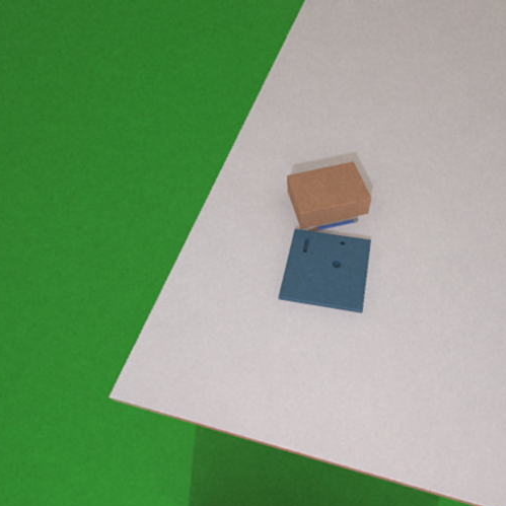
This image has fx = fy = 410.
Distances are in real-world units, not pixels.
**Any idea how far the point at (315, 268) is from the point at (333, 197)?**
15 cm

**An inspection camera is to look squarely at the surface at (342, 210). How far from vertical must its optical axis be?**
89°

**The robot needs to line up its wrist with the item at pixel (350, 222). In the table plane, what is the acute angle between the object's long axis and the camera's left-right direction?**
11°

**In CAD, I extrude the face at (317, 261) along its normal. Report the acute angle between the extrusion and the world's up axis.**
0°

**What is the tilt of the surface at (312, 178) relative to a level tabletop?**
0°

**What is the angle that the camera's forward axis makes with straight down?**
35°

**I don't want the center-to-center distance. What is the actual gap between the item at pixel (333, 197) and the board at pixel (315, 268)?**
1 cm

